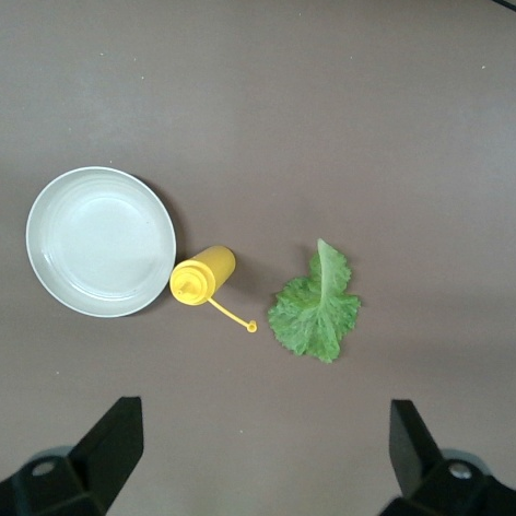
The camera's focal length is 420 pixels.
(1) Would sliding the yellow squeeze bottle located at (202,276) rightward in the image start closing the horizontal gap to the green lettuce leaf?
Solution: Yes
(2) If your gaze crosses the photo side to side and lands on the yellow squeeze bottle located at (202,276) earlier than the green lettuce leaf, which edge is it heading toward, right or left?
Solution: Right
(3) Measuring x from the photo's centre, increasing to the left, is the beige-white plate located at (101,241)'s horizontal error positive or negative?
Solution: Positive
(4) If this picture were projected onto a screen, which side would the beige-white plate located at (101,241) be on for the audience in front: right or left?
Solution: Left
